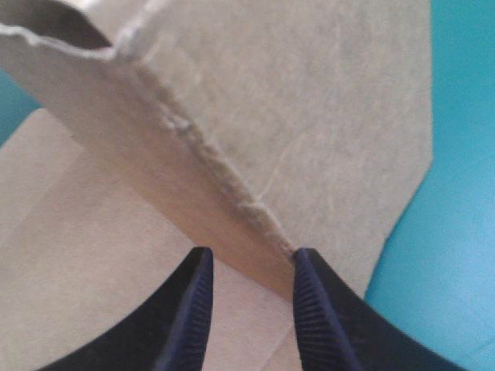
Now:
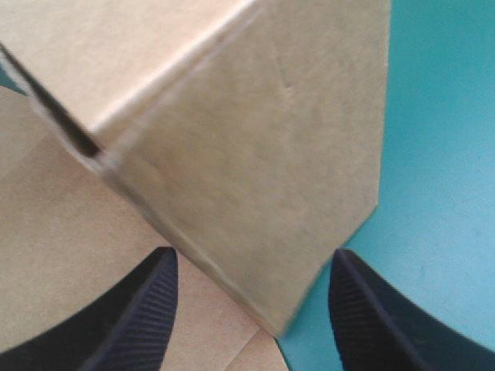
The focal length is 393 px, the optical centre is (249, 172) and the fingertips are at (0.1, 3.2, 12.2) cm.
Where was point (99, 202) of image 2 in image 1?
[136, 201]
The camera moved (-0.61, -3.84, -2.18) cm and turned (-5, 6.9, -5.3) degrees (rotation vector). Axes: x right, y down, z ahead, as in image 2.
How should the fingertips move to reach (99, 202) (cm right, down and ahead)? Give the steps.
Same point in image 1: (136, 201)
Lens distortion: small
Without the rotation = (136, 201) rotated by (5, -6.9, 5.3) degrees = (82, 154)
Disparity in y = 154 - 202 = -48 px
Pixels from centre = 154 - 172 = -18 px
Depth = (focal length * move down - pixels from centre * move ahead) / disparity = (393 * (-3.84) - (-18) * (-2.18)) / (-48) = (-1509.12 - 39.24) / (-48) = -1548.36 / (-48) = 32.3 cm
Right of the camera = (x - centre x) * depth / focal length = (99 - 249) * 32.3 / 393 = -12.3 cm
Down from the camera = (y - centre y) * depth / focal length = (202 - 172) * 32.3 / 393 = 2.5 cm
From the fingertips = (right, down, depth) - fingertips = (-12.3, 2.5, 32.3) - (0.1, 3.2, 12.2) = (-12.4, -0.7, 20.1) cm
Between the fingers? no
